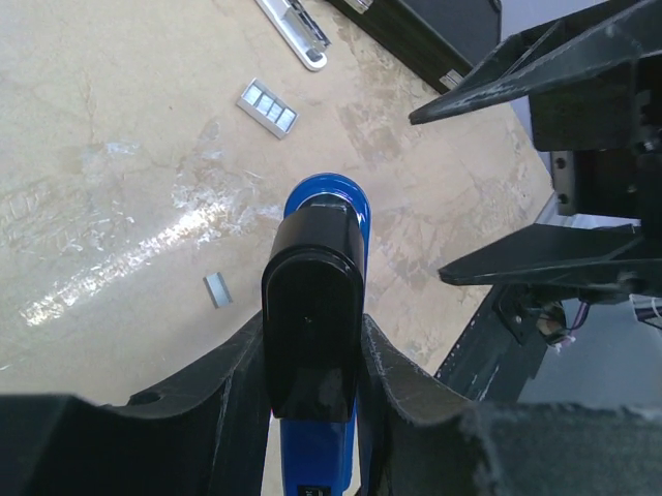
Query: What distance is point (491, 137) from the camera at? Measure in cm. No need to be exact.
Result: I'd estimate 63 centimeters.
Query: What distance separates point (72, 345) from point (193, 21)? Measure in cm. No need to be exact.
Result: It's about 30 centimeters.
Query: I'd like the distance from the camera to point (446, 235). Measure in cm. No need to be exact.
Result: Depth: 51 centimeters.
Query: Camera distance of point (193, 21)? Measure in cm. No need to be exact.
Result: I'd estimate 37 centimeters.
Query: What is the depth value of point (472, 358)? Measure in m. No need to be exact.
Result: I'd estimate 0.47 meters.
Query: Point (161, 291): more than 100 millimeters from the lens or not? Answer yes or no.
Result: yes
